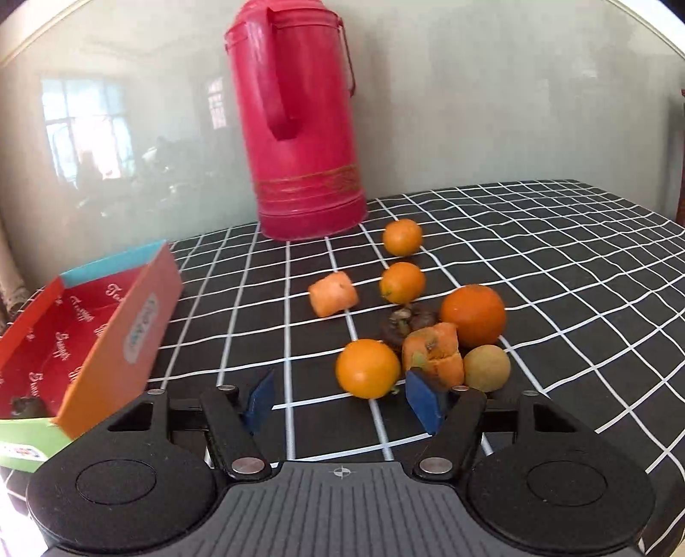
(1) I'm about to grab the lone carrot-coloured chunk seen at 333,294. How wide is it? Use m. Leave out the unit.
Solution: 0.034
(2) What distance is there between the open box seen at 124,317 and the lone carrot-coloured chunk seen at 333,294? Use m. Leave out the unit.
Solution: 0.150
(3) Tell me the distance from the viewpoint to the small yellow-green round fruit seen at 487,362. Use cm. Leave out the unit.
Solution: 15.1
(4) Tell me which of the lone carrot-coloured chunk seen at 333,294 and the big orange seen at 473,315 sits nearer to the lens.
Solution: big orange
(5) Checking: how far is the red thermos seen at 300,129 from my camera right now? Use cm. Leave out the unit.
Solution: 31.5
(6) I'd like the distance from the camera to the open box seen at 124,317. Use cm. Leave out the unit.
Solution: 18.0
